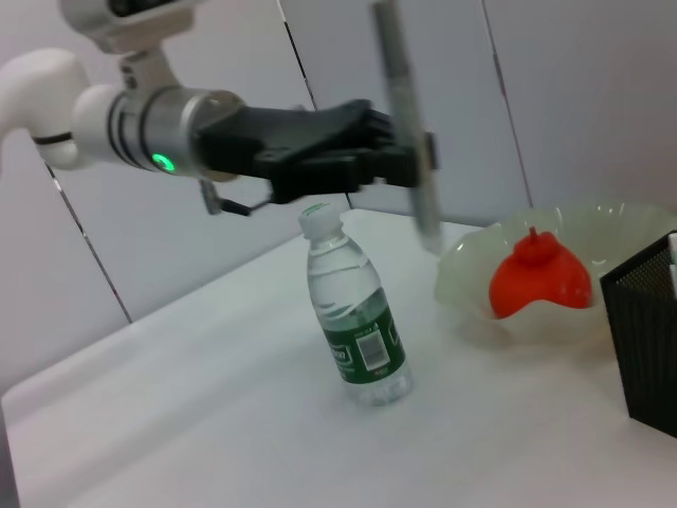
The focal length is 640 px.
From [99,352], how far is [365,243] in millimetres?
396

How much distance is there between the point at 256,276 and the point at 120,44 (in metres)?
0.547

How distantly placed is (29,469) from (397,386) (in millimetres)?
394

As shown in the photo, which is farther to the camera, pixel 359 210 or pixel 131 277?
pixel 359 210

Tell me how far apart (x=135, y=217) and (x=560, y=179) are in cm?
58.8

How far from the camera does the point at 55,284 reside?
0.899 metres

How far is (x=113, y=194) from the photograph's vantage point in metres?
0.915

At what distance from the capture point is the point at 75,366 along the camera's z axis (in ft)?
2.827

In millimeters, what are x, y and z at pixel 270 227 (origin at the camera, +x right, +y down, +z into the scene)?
(-123, -47, 1043)

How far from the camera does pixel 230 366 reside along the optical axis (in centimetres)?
71.4

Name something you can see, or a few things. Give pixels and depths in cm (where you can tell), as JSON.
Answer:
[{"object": "bottle", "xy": [354, 319], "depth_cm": 51.3}, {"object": "grey glue stick", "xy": [407, 127]}]

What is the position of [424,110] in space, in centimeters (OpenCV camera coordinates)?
(10.3, -18.9, 83.3)

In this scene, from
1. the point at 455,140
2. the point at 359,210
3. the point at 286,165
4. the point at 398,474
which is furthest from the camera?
the point at 359,210

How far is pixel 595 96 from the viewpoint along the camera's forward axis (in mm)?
616

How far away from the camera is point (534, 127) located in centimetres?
69.5

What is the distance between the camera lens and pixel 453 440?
481 millimetres

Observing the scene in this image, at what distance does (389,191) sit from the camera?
99.3 cm

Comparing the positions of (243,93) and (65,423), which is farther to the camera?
(243,93)
